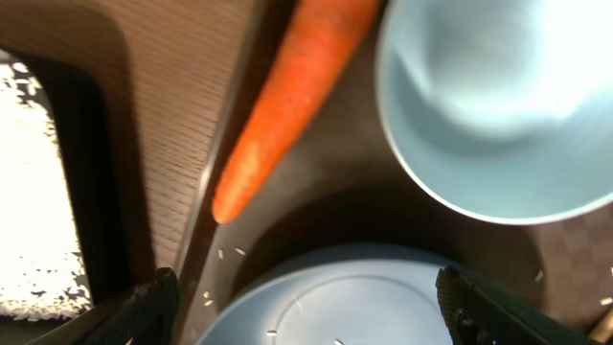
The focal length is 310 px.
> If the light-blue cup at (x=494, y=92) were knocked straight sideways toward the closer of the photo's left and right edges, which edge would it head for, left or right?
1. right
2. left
1. right
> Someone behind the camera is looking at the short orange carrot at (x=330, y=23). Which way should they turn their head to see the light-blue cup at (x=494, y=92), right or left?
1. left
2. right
2. right
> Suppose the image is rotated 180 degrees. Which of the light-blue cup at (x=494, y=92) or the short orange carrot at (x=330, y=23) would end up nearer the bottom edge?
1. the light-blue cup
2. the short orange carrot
2. the short orange carrot
